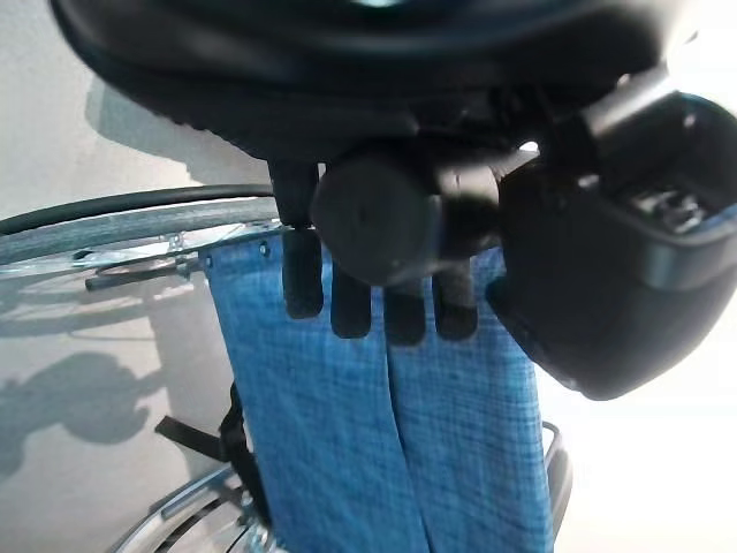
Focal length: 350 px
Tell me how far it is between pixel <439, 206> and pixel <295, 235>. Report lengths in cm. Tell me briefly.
My estimate is 7.9 cm.
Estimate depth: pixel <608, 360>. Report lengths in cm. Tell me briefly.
Looks like 6.6 cm.
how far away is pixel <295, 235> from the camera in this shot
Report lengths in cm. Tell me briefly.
About 12.8 cm from the camera.
